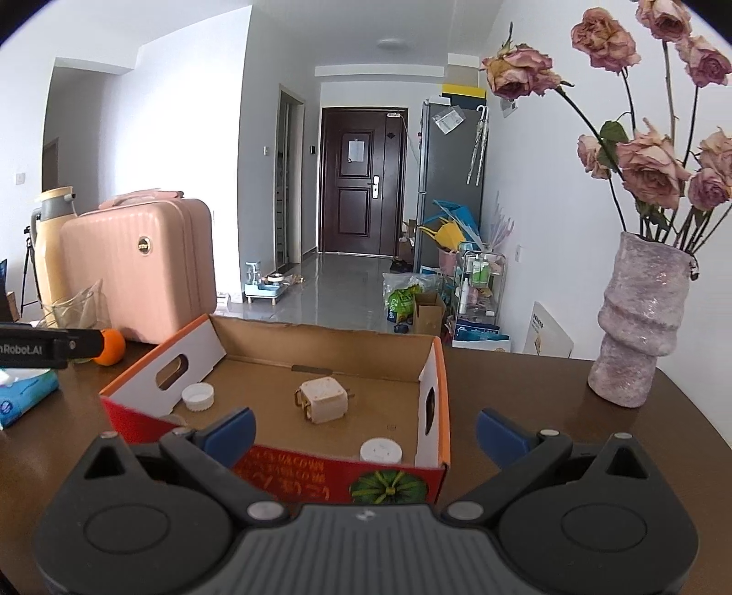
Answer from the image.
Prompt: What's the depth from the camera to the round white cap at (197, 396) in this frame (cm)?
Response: 36.6 cm

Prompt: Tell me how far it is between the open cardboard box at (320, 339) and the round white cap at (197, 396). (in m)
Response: 0.175 m

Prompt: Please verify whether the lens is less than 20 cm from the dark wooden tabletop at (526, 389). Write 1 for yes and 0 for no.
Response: 0

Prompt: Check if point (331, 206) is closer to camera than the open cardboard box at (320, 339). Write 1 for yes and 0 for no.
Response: 0

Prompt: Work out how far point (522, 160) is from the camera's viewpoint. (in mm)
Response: 1552 mm

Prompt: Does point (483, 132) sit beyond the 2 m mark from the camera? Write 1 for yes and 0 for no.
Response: 1

